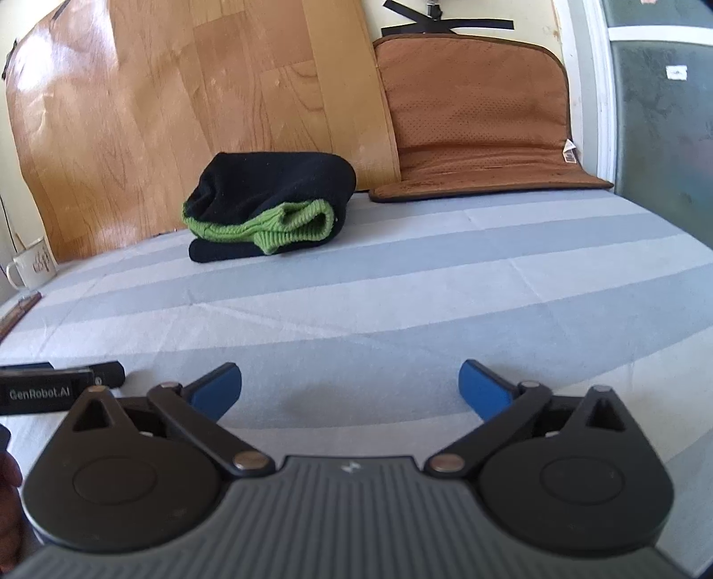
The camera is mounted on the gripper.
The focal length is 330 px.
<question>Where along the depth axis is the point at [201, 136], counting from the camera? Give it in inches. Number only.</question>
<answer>17.8</answer>
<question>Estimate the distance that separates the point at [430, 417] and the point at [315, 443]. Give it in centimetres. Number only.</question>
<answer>5.1</answer>
